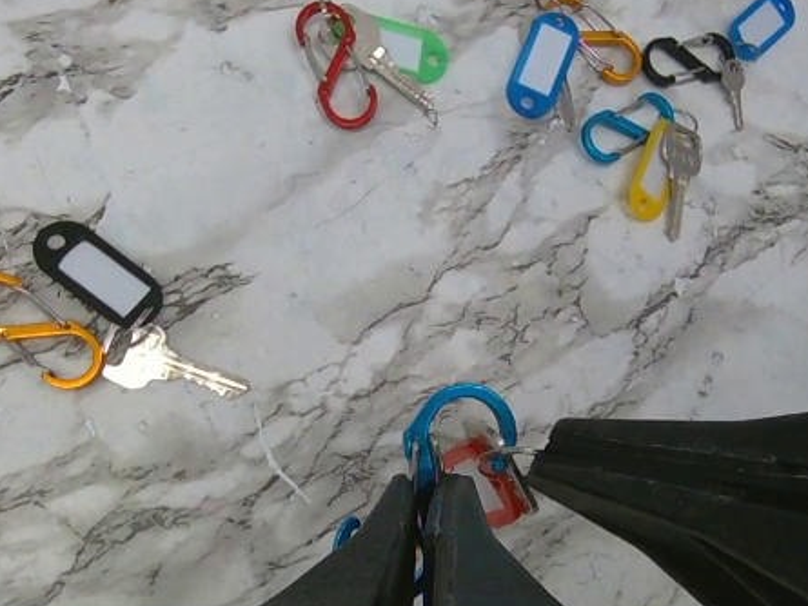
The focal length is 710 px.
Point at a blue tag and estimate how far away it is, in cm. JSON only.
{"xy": [552, 40], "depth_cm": 31.0}
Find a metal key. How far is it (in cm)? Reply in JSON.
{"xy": [681, 149], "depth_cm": 32.6}
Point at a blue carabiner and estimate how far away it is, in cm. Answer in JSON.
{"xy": [612, 120], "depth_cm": 31.6}
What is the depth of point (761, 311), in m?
0.34
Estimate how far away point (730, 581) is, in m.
0.14
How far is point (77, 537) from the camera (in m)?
0.24
